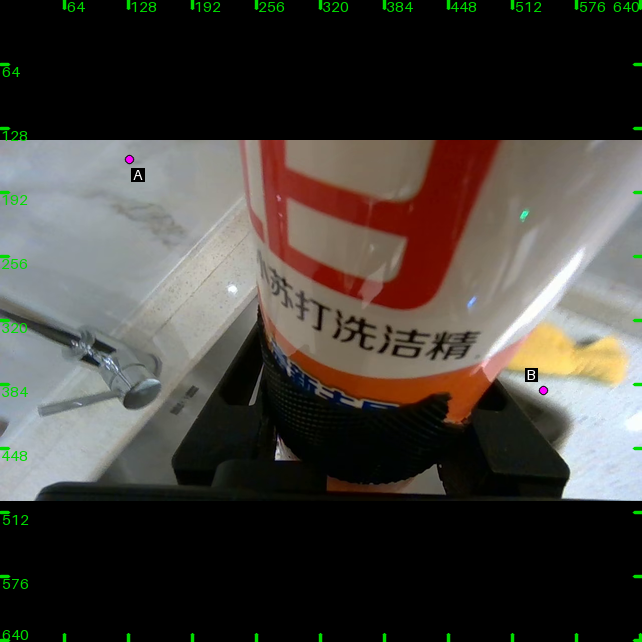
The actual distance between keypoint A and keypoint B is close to 53 centimeters.
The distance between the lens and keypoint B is 33 centimeters.
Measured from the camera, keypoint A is 38 centimeters away.
